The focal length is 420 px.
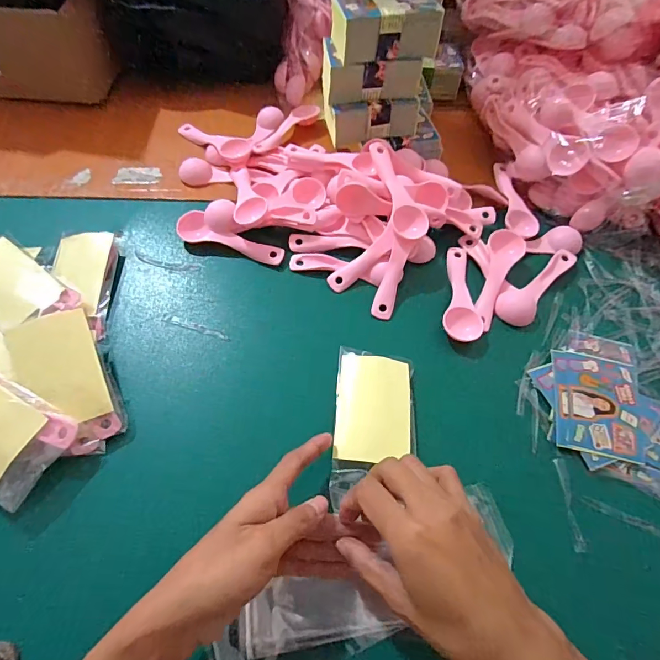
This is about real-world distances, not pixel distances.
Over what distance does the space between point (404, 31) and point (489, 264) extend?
23.2 cm

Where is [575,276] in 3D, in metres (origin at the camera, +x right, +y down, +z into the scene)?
(0.253, -0.055, 0.447)

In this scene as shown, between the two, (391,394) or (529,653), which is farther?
(391,394)

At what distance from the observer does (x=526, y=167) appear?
0.470 m

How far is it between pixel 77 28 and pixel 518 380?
1.988ft

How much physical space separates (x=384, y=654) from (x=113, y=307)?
13.89 inches

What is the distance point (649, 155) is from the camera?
1.348 feet

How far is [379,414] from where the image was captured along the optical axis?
1.151 ft

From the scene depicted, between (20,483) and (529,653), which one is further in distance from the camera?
(20,483)

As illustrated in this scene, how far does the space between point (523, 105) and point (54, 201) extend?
20.58 inches

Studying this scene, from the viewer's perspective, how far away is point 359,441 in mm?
336

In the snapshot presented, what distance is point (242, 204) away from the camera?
1.386 ft

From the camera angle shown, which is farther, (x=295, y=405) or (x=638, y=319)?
(x=638, y=319)

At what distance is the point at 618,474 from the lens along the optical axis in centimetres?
34.8

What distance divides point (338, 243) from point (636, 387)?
0.302 metres

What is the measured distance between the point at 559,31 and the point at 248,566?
595 mm

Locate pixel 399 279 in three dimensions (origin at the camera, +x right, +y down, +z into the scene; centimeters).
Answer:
(6.7, -4.9, 41.3)

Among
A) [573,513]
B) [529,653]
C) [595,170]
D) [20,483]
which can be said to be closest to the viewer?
[529,653]

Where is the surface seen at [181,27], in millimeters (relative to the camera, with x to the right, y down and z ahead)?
(-182, -370, 509)

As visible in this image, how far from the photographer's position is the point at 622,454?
0.352 metres

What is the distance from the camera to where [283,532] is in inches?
9.50

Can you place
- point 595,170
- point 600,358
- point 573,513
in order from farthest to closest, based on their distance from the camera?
point 595,170
point 600,358
point 573,513

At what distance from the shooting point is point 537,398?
0.377 metres
